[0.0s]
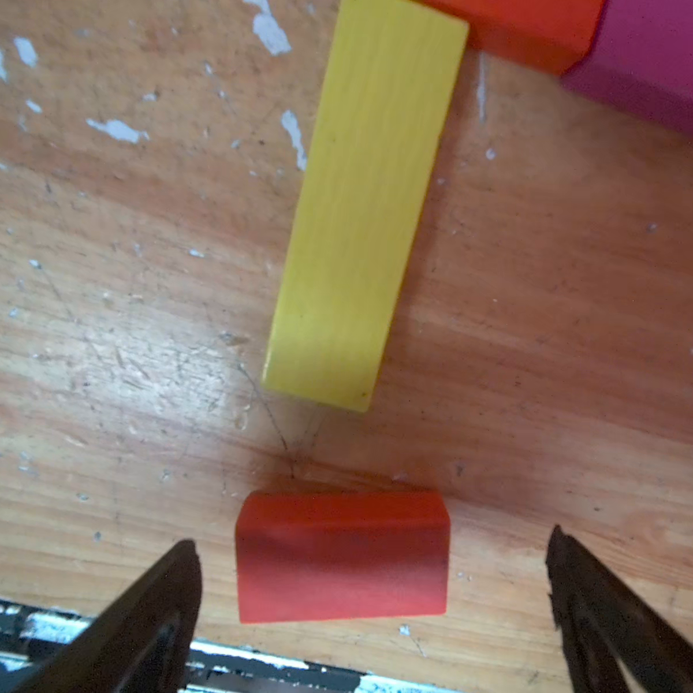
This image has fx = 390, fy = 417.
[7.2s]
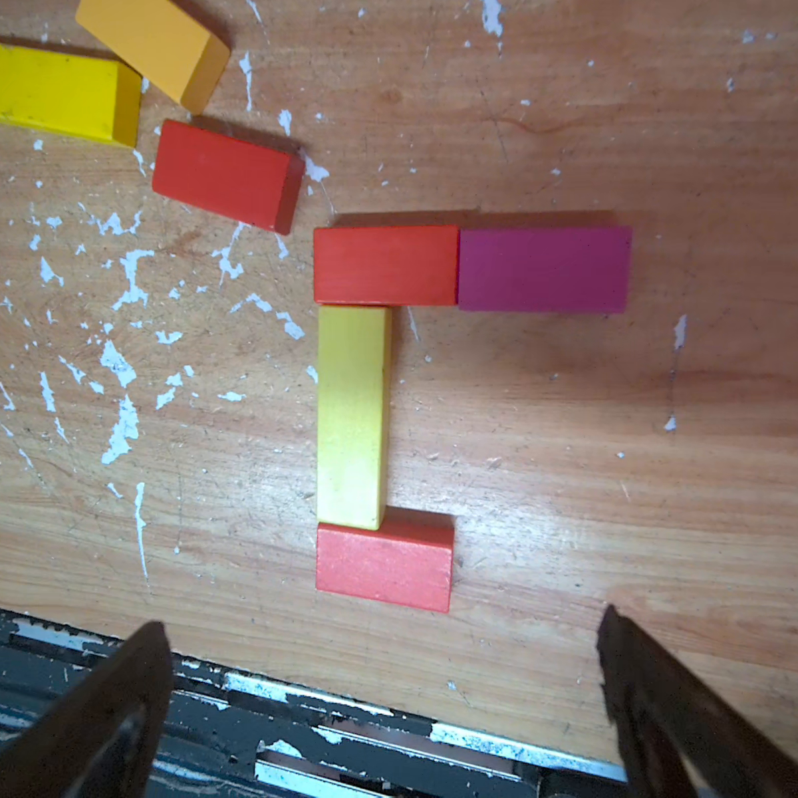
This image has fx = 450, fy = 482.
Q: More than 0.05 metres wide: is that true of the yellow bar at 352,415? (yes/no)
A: No.
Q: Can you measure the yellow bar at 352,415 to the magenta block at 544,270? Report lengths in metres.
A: 0.092 metres.
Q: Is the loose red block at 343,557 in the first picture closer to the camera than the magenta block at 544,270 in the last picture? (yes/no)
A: Yes.
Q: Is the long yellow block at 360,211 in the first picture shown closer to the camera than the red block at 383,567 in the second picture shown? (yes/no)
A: Yes.
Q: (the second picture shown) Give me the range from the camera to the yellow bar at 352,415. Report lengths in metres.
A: 0.189 metres.
